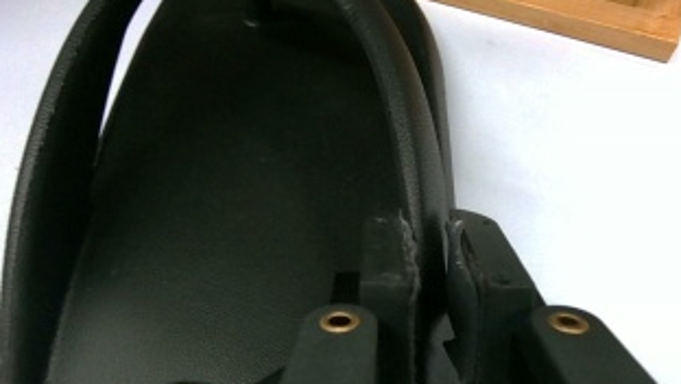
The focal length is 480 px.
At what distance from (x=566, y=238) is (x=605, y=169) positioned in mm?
35

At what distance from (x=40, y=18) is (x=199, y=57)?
0.098m

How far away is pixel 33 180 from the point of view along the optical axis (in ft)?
0.497

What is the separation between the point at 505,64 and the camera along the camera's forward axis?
0.198m

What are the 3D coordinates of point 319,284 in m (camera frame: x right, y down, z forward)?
(-0.006, 0.026, 0.133)

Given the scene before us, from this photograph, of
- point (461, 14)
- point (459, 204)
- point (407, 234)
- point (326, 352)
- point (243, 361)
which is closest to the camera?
point (326, 352)

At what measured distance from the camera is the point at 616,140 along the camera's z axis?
167 millimetres

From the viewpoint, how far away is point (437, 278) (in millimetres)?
91

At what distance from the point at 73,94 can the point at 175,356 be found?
96mm

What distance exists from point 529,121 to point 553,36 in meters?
0.057

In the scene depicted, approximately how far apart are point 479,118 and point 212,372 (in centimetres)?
12.7

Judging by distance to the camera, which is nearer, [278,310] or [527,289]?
[527,289]

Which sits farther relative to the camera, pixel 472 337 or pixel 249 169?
pixel 249 169

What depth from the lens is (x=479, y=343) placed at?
0.237ft

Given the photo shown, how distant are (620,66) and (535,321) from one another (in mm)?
170

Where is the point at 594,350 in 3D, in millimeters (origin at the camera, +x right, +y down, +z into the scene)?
(34, 21, 59)

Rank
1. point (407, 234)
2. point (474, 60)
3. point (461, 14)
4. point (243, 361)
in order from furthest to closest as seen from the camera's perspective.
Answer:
point (461, 14), point (474, 60), point (243, 361), point (407, 234)

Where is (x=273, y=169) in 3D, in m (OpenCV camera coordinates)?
(-0.023, -0.008, 0.170)

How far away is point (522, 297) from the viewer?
70 mm

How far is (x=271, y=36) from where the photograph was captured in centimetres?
20.3

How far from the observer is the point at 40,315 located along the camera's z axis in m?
0.139

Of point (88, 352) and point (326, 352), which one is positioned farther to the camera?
point (88, 352)

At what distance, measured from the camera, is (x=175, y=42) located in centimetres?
20.9
